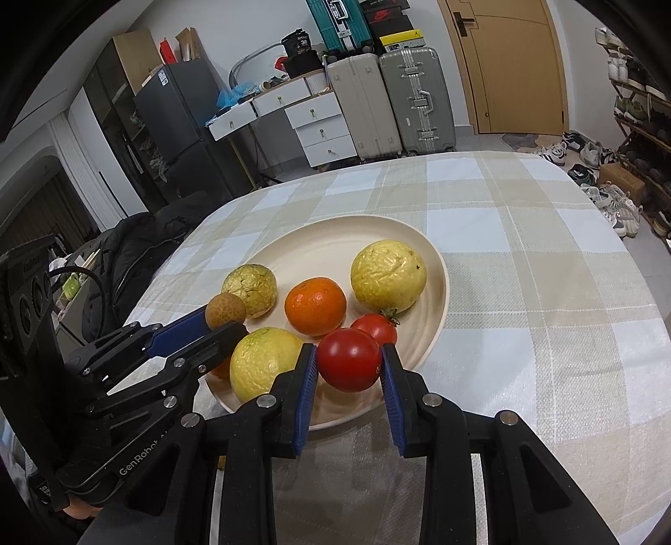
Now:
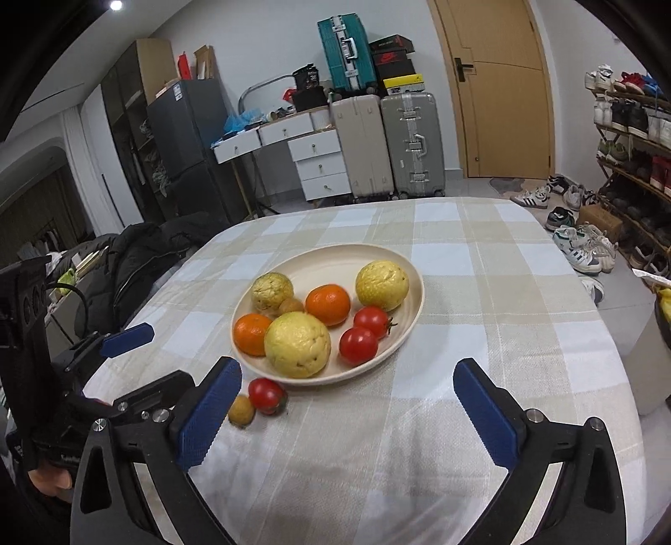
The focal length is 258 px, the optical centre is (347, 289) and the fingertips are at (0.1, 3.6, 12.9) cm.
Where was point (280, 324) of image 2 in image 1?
[244, 350]
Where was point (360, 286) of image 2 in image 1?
[356, 281]
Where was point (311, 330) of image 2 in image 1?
[281, 359]
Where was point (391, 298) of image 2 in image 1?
[402, 297]
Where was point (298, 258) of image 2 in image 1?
[285, 238]
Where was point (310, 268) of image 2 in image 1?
[298, 252]
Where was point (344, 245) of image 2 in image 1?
[342, 217]
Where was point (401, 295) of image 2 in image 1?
[415, 291]
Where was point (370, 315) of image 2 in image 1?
[370, 326]
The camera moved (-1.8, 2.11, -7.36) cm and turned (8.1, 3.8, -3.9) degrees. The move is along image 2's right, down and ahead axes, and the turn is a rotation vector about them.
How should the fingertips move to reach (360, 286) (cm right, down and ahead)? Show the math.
Same point in image 1: (356, 281)
Lens distortion: small
Corrected for the turn = (356, 281) rotated by (-8.1, -3.8, 3.9) degrees = (338, 318)
Disparity in y = 318 - 286 = 32 px
Pixels from centre = 318 - 289 = 29 px
Depth = (focal length * move down - pixels from centre * move ahead) / disparity = (258 * 2.11 - 29 * (-7.36)) / 32 = (544.38 - (-213.44)) / 32 = 757.82 / 32 = 23.7 cm
Right of the camera = (x - centre x) * depth / focal length = (360 - 347) * 23.7 / 258 = 1.2 cm
Down from the camera = (y - centre y) * depth / focal length = (286 - 289) * 23.7 / 258 = -0.3 cm
Offset = (right, down, depth) - fingertips = (1.2, -0.3, 23.7) - (0.1, 3.6, 12.9) = (1.1, -3.9, 10.8) cm
Is that point where the fingertips would close? no
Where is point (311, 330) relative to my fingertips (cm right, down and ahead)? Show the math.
Same point in image 1: (281, 359)
Lens distortion: small
Corrected for the turn = (281, 359) rotated by (-8.1, -3.8, 3.9) degrees = (252, 396)
Disparity in y = 396 - 330 = 66 px
Pixels from centre = 396 - 289 = 107 px
Depth = (focal length * move down - pixels from centre * move ahead) / disparity = (258 * 2.11 - 107 * (-7.36)) / 66 = (544.38 - (-787.52)) / 66 = 1331.9 / 66 = 20.2 cm
Right of the camera = (x - centre x) * depth / focal length = (311 - 347) * 20.2 / 258 = -2.8 cm
Down from the camera = (y - centre y) * depth / focal length = (330 - 289) * 20.2 / 258 = 3.2 cm
Offset = (right, down, depth) - fingertips = (-2.8, 3.2, 20.2) - (0.1, 3.6, 12.9) = (-2.9, -0.4, 7.3) cm
Is that point where the fingertips would close? no
